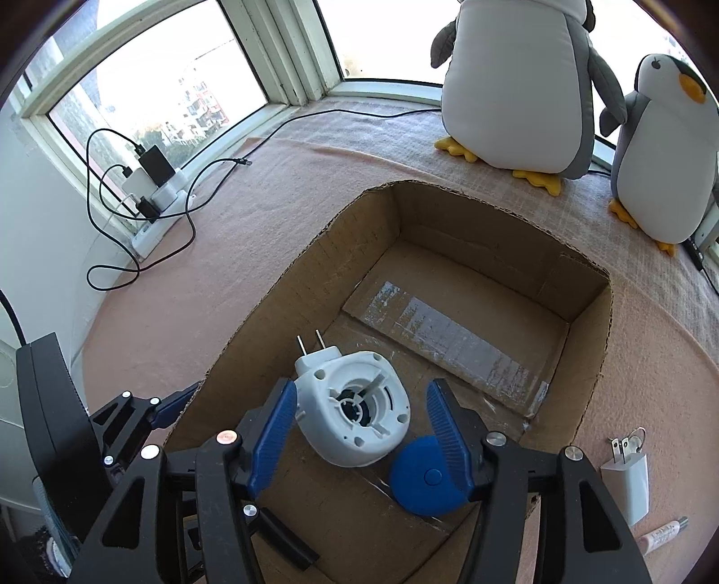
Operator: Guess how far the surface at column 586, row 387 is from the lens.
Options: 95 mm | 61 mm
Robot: 95 mm
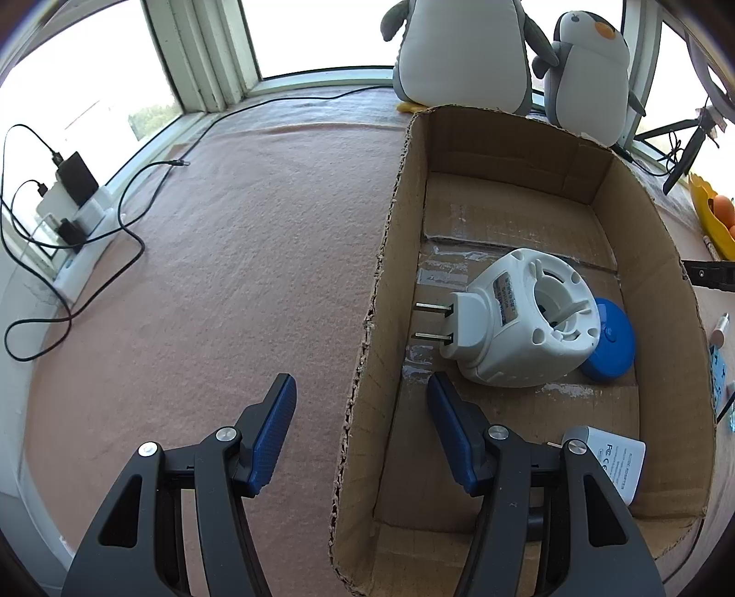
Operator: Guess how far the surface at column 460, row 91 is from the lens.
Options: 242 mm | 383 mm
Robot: 242 mm
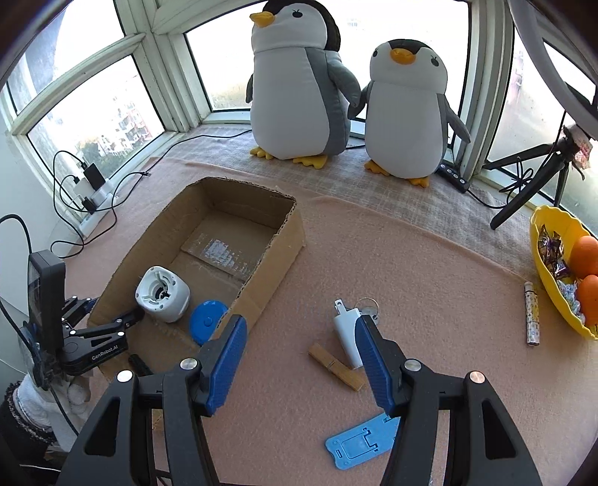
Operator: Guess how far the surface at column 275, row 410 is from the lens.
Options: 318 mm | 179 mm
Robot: 179 mm
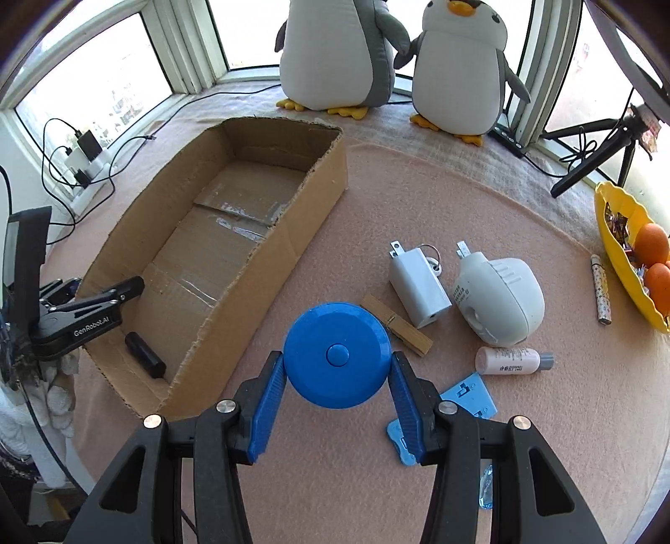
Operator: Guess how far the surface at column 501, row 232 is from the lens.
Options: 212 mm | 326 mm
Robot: 212 mm
